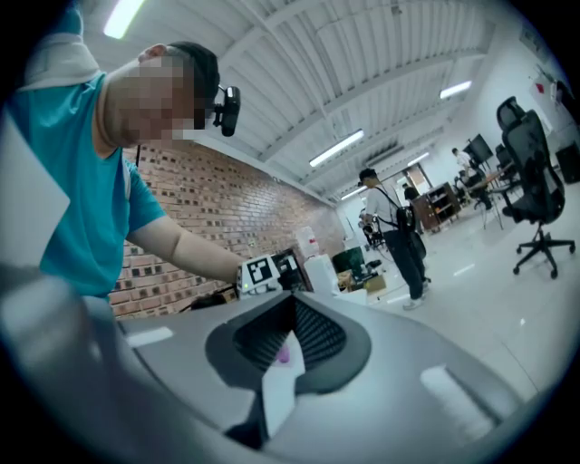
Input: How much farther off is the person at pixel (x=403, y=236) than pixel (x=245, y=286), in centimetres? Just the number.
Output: 83
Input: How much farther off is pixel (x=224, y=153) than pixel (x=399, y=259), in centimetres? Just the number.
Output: 43
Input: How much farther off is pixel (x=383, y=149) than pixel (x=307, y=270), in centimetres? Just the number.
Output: 178
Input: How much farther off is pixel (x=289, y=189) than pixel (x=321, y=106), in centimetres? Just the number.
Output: 125
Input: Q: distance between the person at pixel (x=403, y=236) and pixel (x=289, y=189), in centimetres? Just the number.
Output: 223
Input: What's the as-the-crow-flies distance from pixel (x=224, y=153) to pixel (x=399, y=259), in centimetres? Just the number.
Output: 237
